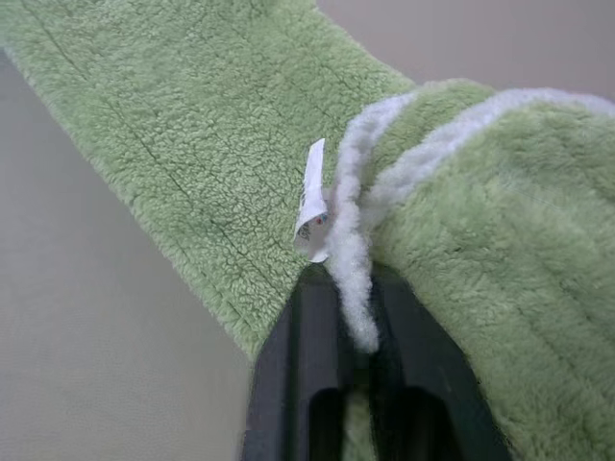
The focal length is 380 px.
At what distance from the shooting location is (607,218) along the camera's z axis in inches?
3.20

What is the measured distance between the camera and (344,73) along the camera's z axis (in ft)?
0.40

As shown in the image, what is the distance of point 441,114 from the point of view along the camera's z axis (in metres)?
0.09

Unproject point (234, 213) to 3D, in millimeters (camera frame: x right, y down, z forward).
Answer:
(-20, -5, 111)

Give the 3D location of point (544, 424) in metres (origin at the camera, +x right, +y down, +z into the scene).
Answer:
(0.048, 0.039, 0.075)

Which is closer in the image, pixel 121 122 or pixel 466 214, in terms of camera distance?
pixel 466 214

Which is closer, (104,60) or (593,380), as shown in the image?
(593,380)

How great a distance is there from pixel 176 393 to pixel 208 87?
0.344 ft

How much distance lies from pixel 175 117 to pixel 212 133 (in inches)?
0.53

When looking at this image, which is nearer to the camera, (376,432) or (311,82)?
(376,432)

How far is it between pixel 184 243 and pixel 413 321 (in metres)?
0.07

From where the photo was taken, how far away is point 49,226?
148mm

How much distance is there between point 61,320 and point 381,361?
130 mm

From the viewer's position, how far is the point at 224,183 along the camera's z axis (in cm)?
11.3

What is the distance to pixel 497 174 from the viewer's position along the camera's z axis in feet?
0.28

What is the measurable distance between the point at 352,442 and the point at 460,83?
8.9 cm

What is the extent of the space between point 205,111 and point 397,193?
0.223 ft

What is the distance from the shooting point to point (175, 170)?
0.11 m

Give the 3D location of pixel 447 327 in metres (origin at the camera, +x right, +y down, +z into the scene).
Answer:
(0.030, 0.021, 0.079)

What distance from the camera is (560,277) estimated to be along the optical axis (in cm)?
8.2

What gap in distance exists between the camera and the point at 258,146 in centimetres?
11.8
